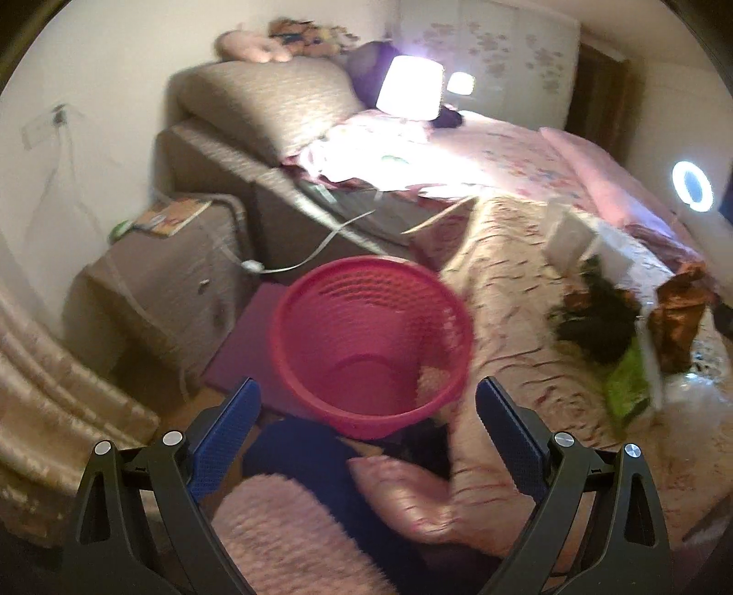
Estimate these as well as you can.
<question>How far off is the empty pink bin at pixel (x=374, y=343) from whoever took this picture? Answer in a sentence.</question>
<answer>The camera is separated from the empty pink bin at pixel (x=374, y=343) by 435 mm.</answer>
<question>Guess how far point (x=433, y=122) is from the lens. Answer in a sentence.</question>
<answer>The range from the camera to point (x=433, y=122) is 1246 mm.</answer>
<question>Depth comparison between point (x=166, y=220) and point (x=148, y=296): which is farther? Answer in a sentence.</question>
<answer>Depth comparison of point (x=166, y=220) and point (x=148, y=296): the farther is point (x=166, y=220).</answer>
<question>farther from camera: point (x=253, y=221) or point (x=210, y=267)? Answer in a sentence.</question>
<answer>Of point (x=253, y=221) and point (x=210, y=267), the camera is farther from point (x=253, y=221).</answer>
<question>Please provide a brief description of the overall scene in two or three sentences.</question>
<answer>The photo shows a bedroom with a bed, a large pillow and a small bedside cabinet against a pale wall. A pink perforated basket is in the centre, beside a surface draped with a patterned cream cloth that holds assorted items. The dark jaws of a gripper with blue pads are visible in the foreground.</answer>
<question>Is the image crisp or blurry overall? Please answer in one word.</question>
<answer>Blurry</answer>
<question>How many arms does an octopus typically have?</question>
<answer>An octopus typically has eight arms.</answer>
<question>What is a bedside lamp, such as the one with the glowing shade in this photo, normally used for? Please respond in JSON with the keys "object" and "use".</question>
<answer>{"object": "bedside lamp", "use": "providing light near a bed"}</answer>
